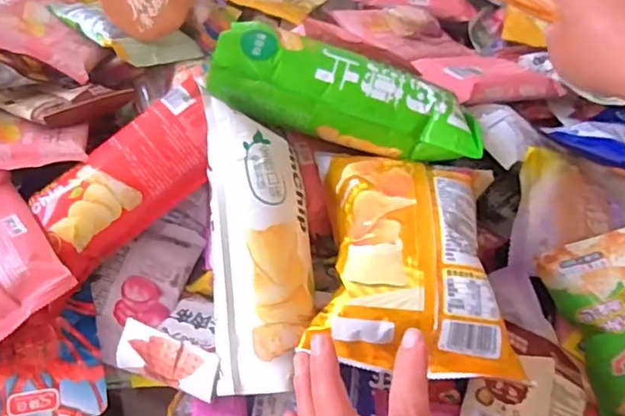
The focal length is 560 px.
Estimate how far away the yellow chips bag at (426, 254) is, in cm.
38.2
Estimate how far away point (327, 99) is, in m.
0.388
